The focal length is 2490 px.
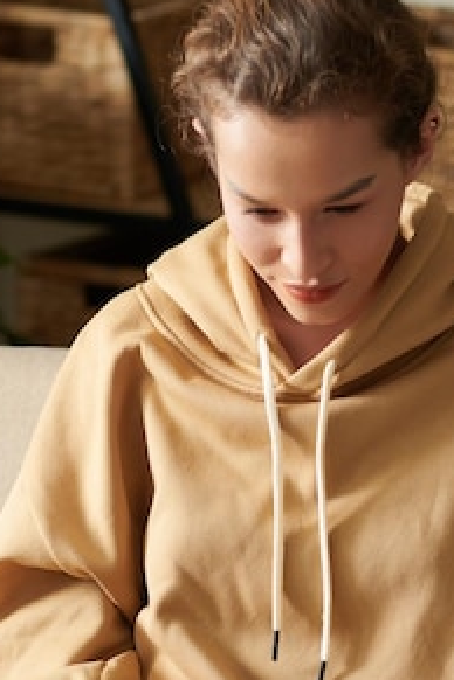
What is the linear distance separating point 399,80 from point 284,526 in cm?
34

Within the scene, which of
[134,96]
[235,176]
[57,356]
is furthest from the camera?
[134,96]

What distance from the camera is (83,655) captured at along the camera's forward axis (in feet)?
6.11

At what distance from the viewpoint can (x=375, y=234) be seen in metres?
1.79

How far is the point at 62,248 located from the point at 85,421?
1.96 metres

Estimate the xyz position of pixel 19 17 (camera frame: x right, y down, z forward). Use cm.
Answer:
(-29, -46, 358)

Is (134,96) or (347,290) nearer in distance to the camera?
(347,290)

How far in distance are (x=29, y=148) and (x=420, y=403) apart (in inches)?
71.5

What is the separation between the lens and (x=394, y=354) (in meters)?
1.87

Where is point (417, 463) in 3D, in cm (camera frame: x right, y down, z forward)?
(14, 9, 185)

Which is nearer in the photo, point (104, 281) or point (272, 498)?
point (272, 498)

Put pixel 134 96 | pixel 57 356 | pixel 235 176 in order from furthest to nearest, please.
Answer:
pixel 134 96
pixel 57 356
pixel 235 176

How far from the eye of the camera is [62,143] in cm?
358

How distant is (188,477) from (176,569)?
0.23 ft

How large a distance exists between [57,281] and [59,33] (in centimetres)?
37

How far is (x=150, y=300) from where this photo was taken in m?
1.94

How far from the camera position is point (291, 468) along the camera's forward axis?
1867mm

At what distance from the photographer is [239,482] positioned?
1867 millimetres

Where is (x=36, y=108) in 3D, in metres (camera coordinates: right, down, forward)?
(-0.27, -0.33, 3.58)

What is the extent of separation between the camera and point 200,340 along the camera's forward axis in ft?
6.28

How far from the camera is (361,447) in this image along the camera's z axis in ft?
6.12

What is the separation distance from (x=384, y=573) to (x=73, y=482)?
25cm
